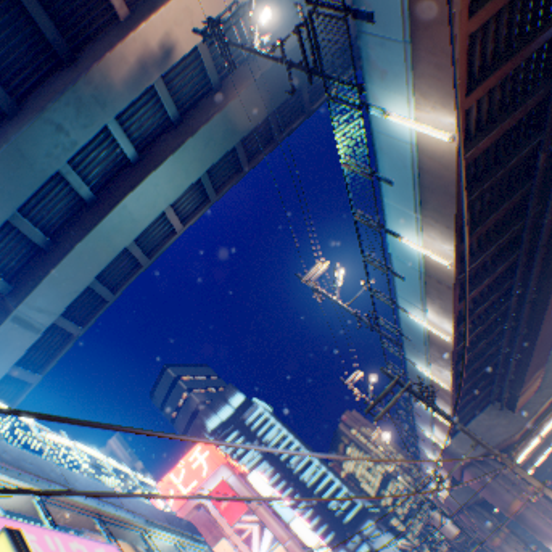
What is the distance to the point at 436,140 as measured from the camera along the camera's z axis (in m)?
13.0

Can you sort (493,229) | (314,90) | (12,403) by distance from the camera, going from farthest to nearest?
(314,90)
(12,403)
(493,229)

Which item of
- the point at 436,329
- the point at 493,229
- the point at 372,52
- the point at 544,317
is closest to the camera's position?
the point at 372,52

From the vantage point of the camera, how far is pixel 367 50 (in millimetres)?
12385

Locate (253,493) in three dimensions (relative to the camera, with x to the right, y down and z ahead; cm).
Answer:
(-264, 2364, 5409)

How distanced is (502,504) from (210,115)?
26087 mm

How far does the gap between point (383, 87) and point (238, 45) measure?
664cm

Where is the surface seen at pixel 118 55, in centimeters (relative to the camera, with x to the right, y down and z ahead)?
(-622, -846, 2006)

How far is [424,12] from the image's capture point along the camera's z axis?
34.9 ft

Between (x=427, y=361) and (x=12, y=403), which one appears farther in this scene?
(x=12, y=403)

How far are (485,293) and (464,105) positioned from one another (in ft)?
34.8

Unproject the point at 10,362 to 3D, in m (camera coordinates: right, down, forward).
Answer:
(-12.77, 4.18, 23.01)

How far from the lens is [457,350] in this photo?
21.8 meters

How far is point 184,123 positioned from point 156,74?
3757 mm

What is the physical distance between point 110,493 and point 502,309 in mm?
21399

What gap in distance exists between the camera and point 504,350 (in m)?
25.3

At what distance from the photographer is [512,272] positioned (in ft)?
69.0

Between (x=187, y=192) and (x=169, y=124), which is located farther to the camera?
(x=187, y=192)

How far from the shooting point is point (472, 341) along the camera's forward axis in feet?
76.6

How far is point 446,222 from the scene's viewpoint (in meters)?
15.1

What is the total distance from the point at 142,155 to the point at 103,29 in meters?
5.66

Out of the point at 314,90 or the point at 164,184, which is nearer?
the point at 164,184

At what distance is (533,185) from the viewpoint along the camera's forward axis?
16518mm
